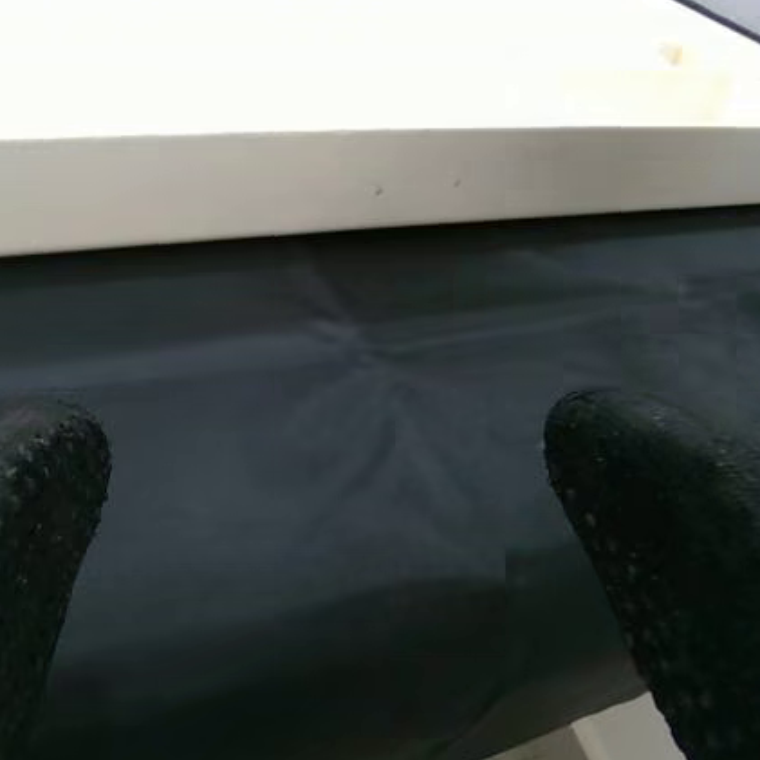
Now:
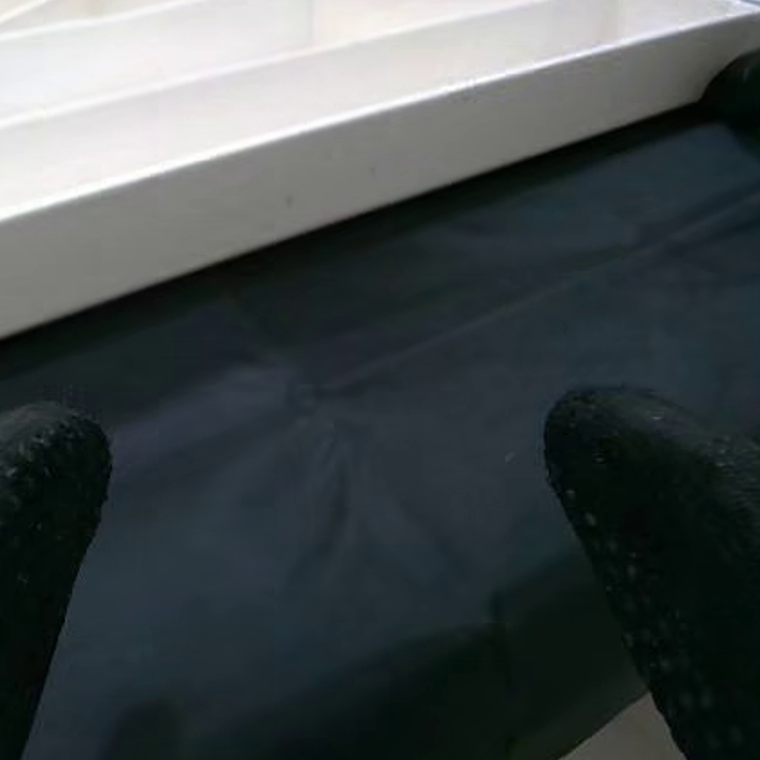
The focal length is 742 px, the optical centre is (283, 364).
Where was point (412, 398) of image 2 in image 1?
[462, 376]
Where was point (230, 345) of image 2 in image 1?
[301, 296]
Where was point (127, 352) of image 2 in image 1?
[205, 281]
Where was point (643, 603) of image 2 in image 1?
on the gripper
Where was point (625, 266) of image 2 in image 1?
[680, 310]
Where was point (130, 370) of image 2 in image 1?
[206, 296]
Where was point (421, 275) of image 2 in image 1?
[488, 276]
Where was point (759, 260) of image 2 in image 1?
out of view
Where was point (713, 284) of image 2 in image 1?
out of view
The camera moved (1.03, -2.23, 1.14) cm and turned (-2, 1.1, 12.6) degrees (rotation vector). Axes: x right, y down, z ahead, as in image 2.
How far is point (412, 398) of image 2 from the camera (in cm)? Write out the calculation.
Match in image 1: (462, 376)
Lens distortion: small
Without the rotation = (462, 376) rotated by (2, -1.1, -12.6) degrees = (443, 313)
Parallax in y = 313 - 398 = -85 px
Pixels from centre = 313 - 364 = -51 px
Depth = (focal length · move down - pixels from centre · move ahead) / parallax = (742 · (-2.23) - (-51) · 1.14) / (-85) = (-1654.66 - (-58.14)) / (-85) = -1596.52 / (-85) = 18.8 cm
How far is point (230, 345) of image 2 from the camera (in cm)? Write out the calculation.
Match in image 1: (301, 296)
Lens distortion: small
Without the rotation = (301, 296) rotated by (2, -1.1, -12.6) degrees = (269, 269)
Parallax in y = 269 - 345 = -76 px
Pixels from centre = 269 - 364 = -95 px
Depth = (focal length · move down - pixels from centre · move ahead) / parallax = (742 · (-2.23) - (-95) · 1.14) / (-76) = (-1654.66 - (-108.3)) / (-76) = -1546.36 / (-76) = 20.3 cm
